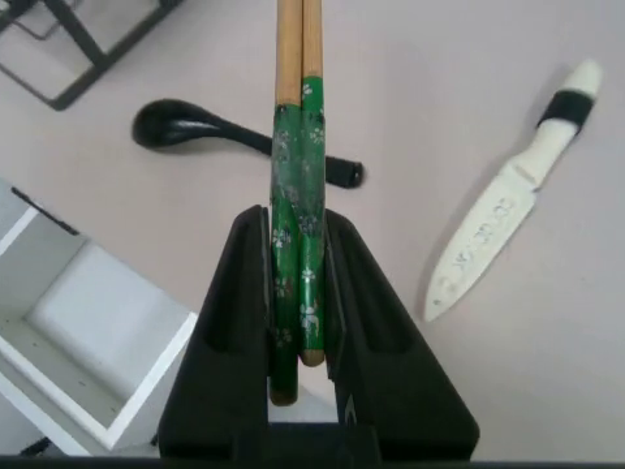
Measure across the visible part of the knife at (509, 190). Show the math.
Physical size ~ 3.0 cm
Edges: (494, 179), (532, 207)
Size in the image = sqrt((532 - 494)**2 + (207 - 179)**2) = 47 px
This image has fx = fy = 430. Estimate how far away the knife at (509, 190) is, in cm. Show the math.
Distance = focal length * physical size / size in the image = 430 * 3.0 / 47 = 27.4 cm
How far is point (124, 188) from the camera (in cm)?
31.1
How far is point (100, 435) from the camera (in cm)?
51.1
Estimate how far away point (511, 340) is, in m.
0.25
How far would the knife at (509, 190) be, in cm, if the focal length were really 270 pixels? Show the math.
Distance = focal length * physical size / size in the image = 270 * 3.0 / 47 = 17.2 cm
